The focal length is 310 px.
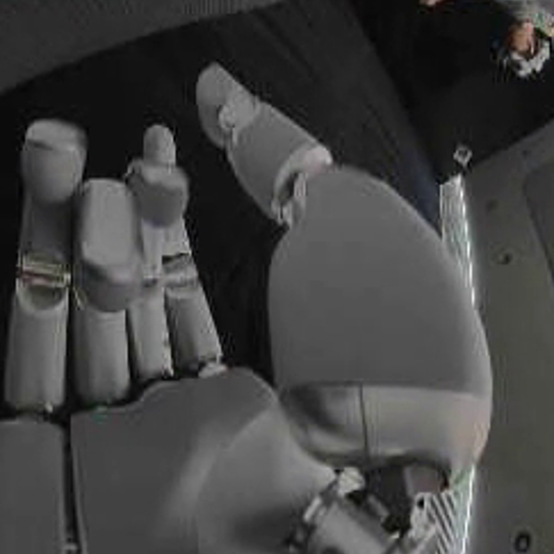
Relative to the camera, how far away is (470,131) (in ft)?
9.269

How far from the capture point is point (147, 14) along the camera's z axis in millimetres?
295

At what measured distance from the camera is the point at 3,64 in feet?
0.540

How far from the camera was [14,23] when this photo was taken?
14.1 centimetres

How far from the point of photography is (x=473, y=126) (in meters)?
2.787

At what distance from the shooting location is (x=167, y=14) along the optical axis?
335mm

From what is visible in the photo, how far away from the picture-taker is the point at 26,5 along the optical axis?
0.137 m
